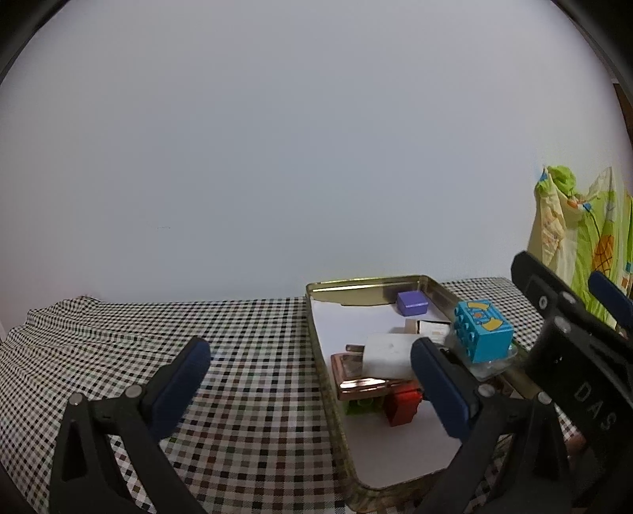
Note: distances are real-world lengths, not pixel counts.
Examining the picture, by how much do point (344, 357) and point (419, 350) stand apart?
0.12 m

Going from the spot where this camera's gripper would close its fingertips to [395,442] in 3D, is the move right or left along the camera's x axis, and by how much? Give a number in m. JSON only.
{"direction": "right", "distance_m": 0.077}

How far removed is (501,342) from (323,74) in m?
0.47

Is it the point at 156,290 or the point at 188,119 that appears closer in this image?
the point at 188,119

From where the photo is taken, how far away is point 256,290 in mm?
470

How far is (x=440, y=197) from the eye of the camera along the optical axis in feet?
1.39

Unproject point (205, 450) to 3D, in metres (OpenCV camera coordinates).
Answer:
(-0.092, 0.166, 0.157)

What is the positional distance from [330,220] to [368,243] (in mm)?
85

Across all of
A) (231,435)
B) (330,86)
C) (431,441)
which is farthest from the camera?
(330,86)

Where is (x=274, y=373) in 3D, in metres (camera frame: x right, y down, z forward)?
(-0.040, 0.126, 0.265)

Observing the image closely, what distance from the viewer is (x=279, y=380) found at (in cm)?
25.3

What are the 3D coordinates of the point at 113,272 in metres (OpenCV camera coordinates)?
(-0.458, 0.013, 0.436)

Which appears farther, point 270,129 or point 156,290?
point 156,290

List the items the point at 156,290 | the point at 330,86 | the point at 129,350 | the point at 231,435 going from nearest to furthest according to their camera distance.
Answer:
1. the point at 231,435
2. the point at 129,350
3. the point at 330,86
4. the point at 156,290

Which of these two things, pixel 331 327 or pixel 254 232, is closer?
pixel 331 327

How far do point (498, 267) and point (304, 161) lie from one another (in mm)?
529

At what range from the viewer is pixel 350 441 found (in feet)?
0.56

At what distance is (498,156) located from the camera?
0.39 m

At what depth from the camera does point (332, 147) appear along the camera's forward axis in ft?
1.27

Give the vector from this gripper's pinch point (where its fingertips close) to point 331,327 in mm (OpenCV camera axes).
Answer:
(33, 53, 211)

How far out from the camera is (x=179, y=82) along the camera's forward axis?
0.32m

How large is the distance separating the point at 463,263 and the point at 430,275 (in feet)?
0.30

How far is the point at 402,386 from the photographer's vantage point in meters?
0.17

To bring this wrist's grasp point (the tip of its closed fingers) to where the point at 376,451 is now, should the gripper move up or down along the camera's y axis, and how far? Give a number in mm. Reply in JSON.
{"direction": "down", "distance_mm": 122}

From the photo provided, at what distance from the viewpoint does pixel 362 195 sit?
0.42 m

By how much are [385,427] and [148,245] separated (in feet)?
1.68

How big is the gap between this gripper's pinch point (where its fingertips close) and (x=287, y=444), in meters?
0.13
